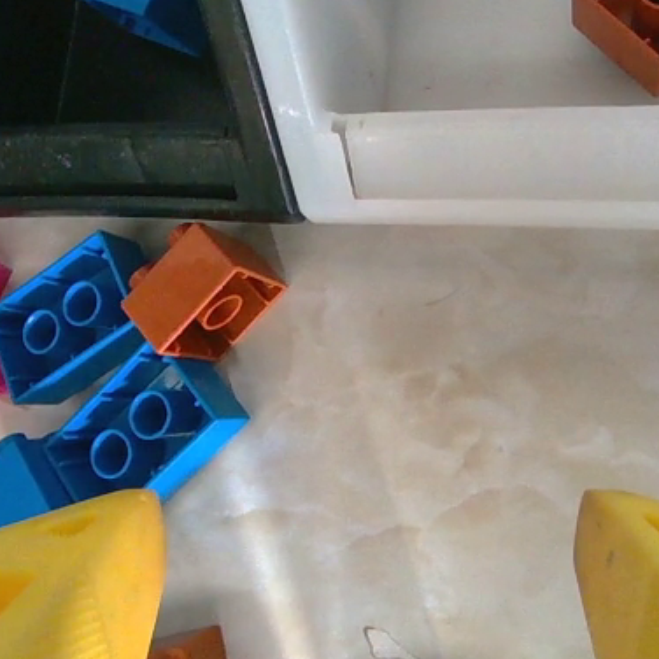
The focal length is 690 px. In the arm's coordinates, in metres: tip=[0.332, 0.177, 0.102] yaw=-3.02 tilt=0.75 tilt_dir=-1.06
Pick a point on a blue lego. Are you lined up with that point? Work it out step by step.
Blue lego: at (60, 332)
Spot straight below the gripper: (485, 478)
Offset right in the image: about -0.118 m
Offset up in the image: about 0.041 m
Image right, in the arm's axes = (cos(yaw), sin(yaw)) = (cos(-3.02), sin(-3.02)) = (-0.993, -0.121)
Image up, in the arm's axes = (-sin(yaw), cos(yaw)) = (0.121, -0.993)
Move = offset right * image right + offset up * image up = -0.118 * (-0.993, -0.121) + 0.041 * (0.121, -0.993) = (0.122, -0.026) m
Target = tip + move = (0.332, 0.177) + (0.122, -0.026) = (0.454, 0.151) m
Length of the move = sqrt(0.122^2 + (-0.026)^2) = 0.125 m
Lined up (within 0.02 m)? 0.125 >= 0.02, so no
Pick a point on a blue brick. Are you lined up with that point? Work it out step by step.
Blue brick: at (18, 486)
Spot straight below the gripper: (485, 478)
Offset right in the image: about -0.119 m
Offset up in the image: about -0.003 m
Image right, in the arm's axes = (cos(yaw), sin(yaw)) = (cos(-3.02), sin(-3.02)) = (-0.993, -0.121)
Image up, in the arm's axes = (-sin(yaw), cos(yaw)) = (0.121, -0.993)
Move = offset right * image right + offset up * image up = -0.119 * (-0.993, -0.121) + (-0.003) * (0.121, -0.993) = (0.118, 0.017) m
Target = tip + move = (0.332, 0.177) + (0.118, 0.017) = (0.450, 0.194) m
Length of the move = sqrt(0.118^2 + 0.017^2) = 0.119 m
Lined up (within 0.02 m)? 0.119 >= 0.02, so no
